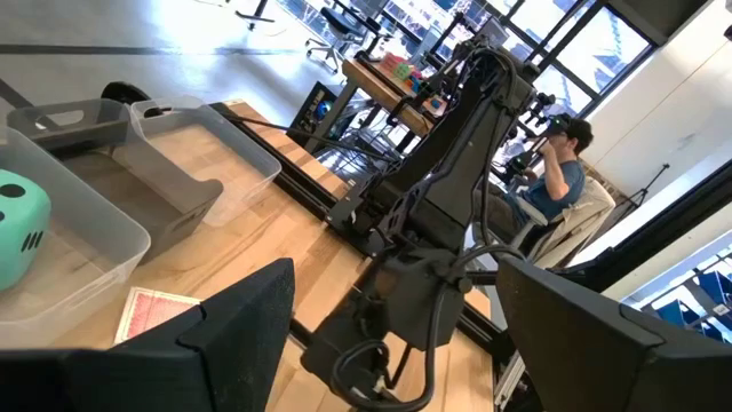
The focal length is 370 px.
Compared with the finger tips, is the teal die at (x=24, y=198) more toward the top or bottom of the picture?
top
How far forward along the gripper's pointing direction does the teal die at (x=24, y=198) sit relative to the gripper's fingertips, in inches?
approx. 7.9 in
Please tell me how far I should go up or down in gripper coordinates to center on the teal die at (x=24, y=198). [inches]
down: 1.7 in
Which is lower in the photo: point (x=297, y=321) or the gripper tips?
point (x=297, y=321)
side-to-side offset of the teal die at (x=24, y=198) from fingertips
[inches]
left: 12.0 in
